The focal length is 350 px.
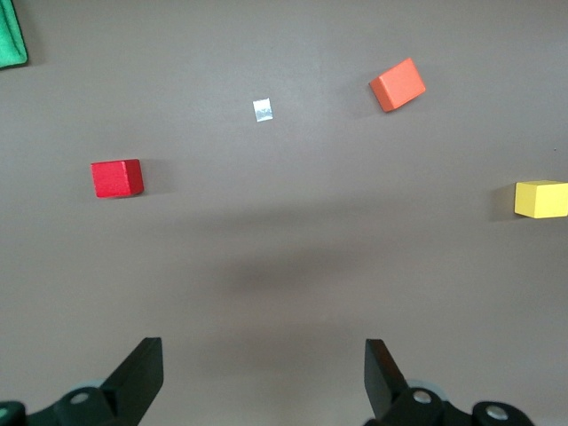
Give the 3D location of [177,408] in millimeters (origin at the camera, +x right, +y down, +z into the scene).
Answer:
(-193, 341, 606)

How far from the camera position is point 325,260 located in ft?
1.827

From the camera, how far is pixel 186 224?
54.1cm

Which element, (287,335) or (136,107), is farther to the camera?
(287,335)

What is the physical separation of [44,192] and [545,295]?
831 mm

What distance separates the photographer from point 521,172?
0.534 metres

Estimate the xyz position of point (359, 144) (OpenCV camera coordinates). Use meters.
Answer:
(0.111, -0.110, 0.522)

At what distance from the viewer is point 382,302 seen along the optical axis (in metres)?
0.573

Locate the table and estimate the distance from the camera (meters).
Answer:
(264, 377), 0.597 meters

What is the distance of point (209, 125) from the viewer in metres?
0.512

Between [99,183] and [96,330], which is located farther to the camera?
[96,330]

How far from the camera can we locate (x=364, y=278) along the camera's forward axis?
56.4 cm

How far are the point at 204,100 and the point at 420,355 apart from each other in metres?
0.549

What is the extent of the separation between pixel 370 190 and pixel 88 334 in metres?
0.524

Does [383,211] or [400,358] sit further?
[400,358]

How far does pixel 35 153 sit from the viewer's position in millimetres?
516

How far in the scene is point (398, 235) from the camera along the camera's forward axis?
55.1 centimetres

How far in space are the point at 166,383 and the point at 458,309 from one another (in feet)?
1.701
